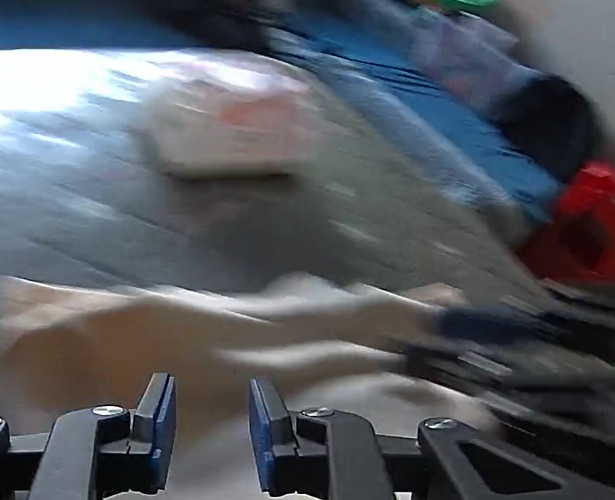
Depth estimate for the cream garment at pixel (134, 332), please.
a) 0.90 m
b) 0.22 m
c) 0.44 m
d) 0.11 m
b
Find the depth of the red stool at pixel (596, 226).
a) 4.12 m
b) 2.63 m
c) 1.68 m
c
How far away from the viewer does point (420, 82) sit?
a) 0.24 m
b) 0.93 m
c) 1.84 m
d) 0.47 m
c
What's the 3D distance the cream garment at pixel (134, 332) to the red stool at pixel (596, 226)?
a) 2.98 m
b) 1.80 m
b
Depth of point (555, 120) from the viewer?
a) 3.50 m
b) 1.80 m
b
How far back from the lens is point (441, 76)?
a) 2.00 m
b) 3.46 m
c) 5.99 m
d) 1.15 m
a
